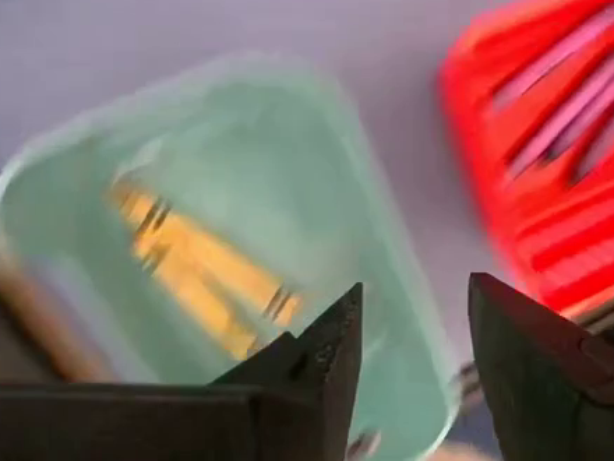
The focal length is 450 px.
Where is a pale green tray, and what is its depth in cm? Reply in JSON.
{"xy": [38, 196], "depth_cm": 13.4}
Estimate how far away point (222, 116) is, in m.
0.18
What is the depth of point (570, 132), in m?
0.20
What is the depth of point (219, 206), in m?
0.18
